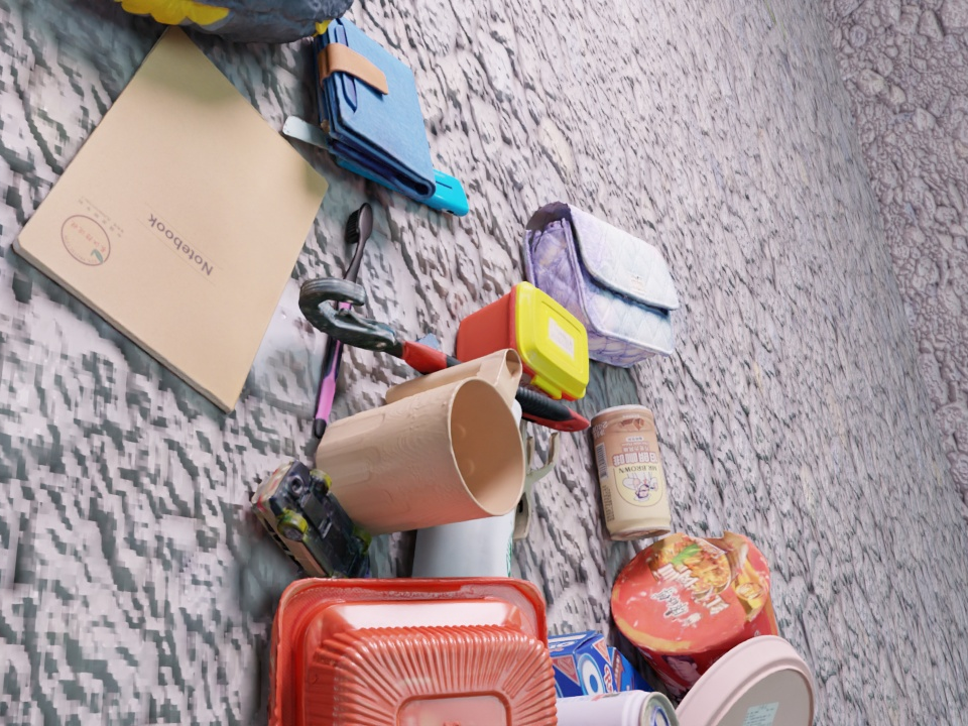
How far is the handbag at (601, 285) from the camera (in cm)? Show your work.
Edge pixels: (548, 203), (670, 355)
Real span across the view ≈ 19.1 cm
Apparent span = √((670 - 548)² + (355 - 203)²) = 195 px
Focal length ≈ 930 px
Depth = focal length × real span / apparent span = 930 × 19.1 / 195 = 91.1 cm
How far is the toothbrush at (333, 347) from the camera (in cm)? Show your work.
Edge pixels: (364, 202), (312, 433)
Real span across the view ≈ 16.1 cm
Apparent span = √((364 - 312)² + (433 - 202)²) = 237 px
Depth = focal length × real span / apparent span = 930 × 16.1 / 237 = 63.2 cm
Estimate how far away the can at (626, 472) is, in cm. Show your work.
Edge pixels: (619, 405), (641, 538)
Real span across the view ≈ 12.3 cm
Apparent span = √((641 - 619)² + (538 - 405)²) = 135 px
Depth = focal length × real span / apparent span = 930 × 12.3 / 135 = 84.7 cm
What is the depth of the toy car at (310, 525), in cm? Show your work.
Edge pixels: (282, 463), (364, 577)
Real span across the view ≈ 8.1 cm
Apparent span = √((364 - 282)² + (577 - 463)²) = 140 px
Depth = focal length × real span / apparent span = 930 × 8.1 / 140 = 53.8 cm
